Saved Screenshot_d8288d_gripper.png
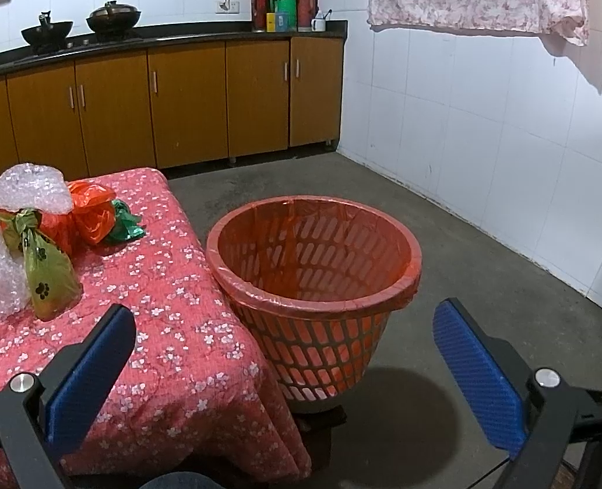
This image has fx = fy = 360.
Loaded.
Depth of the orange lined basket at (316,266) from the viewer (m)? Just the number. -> 0.605
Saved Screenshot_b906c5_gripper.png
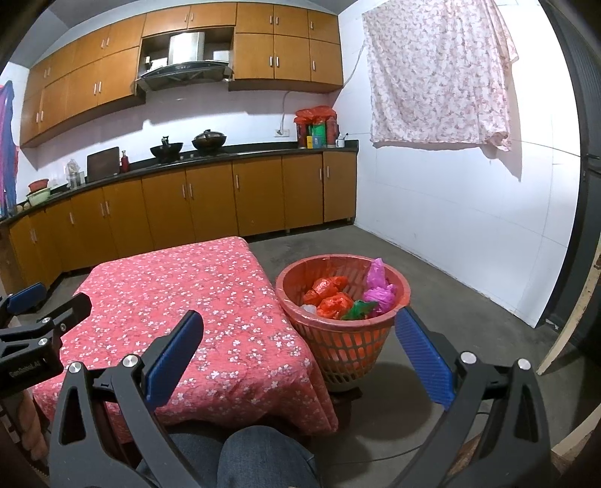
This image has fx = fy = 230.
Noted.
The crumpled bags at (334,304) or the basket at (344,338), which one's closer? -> basket
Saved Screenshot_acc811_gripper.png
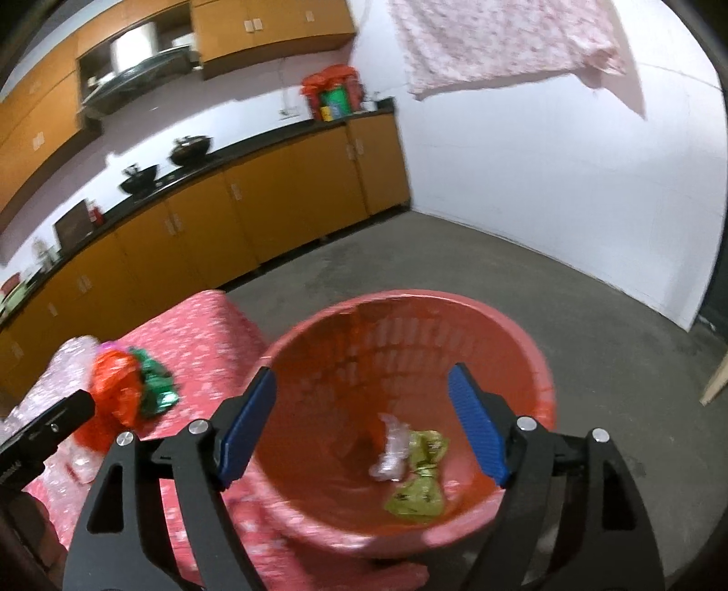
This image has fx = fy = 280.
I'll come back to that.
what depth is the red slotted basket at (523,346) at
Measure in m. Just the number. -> 0.217
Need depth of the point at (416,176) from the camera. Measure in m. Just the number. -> 1.751
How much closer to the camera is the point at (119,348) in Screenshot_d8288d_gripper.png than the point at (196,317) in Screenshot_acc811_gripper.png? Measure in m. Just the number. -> 0.303
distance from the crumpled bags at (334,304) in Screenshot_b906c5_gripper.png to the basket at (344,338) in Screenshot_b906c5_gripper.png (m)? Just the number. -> 0.093
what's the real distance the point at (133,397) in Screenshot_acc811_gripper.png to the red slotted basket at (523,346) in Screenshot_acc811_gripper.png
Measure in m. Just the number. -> 0.400
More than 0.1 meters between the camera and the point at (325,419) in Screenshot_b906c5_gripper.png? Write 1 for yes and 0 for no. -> 1
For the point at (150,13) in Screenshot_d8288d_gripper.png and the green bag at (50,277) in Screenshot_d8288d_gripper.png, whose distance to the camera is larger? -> point at (150,13) in Screenshot_d8288d_gripper.png
